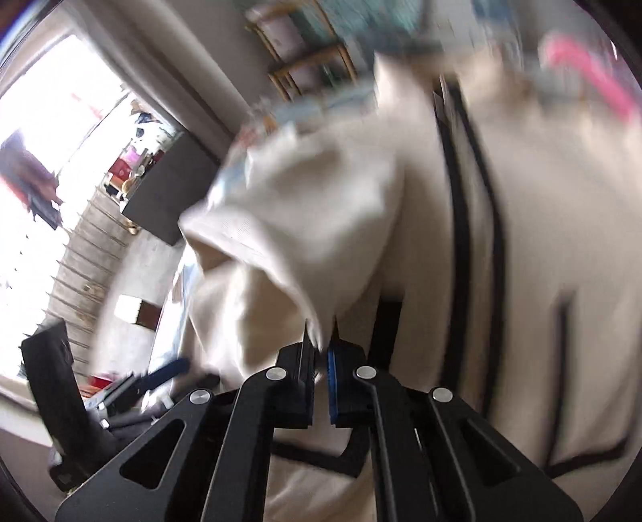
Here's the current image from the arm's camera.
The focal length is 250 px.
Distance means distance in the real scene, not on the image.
**Question:** Tell me the distance between the spot at [224, 148] and the spot at [165, 244].
**Answer:** 0.713 m.

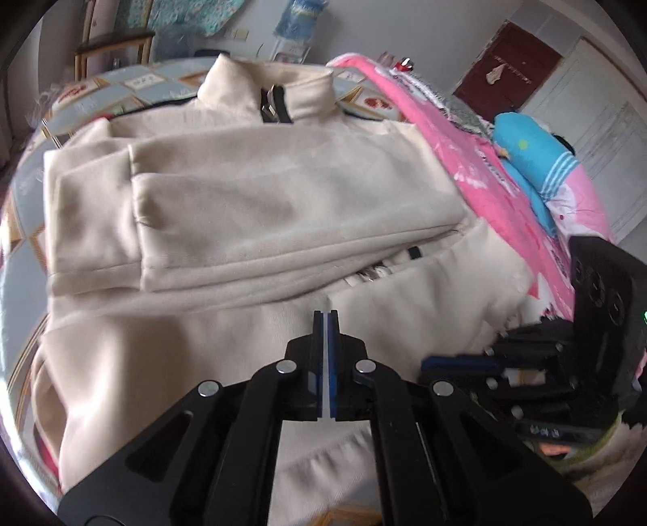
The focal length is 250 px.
**Question:** Tell me the distance between the spot at [396, 194] and the spot at [330, 72].
**Answer:** 0.200 m.

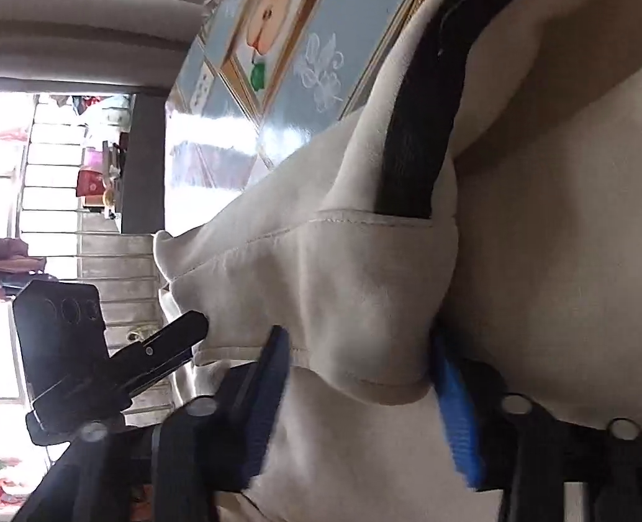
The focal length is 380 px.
**Question:** Tell me the distance between the spot at [598, 351] and the spot at [438, 252].
**Answer:** 0.052 m.

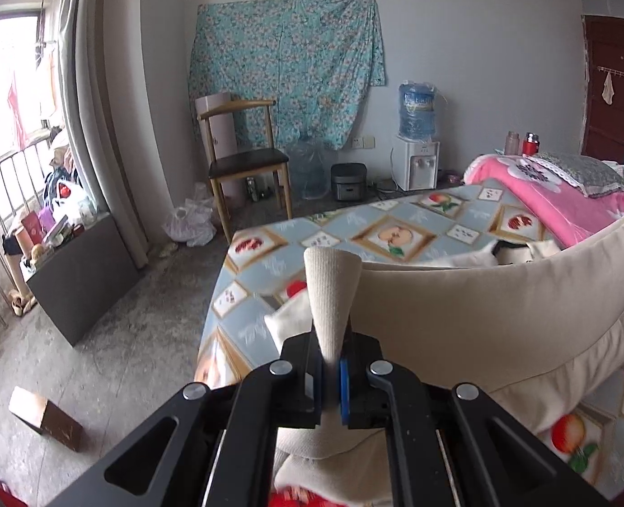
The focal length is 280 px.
**Question:** Tell me the distance between the spot at [321, 133] and the spot at [162, 361].
**Answer:** 1.694 m.

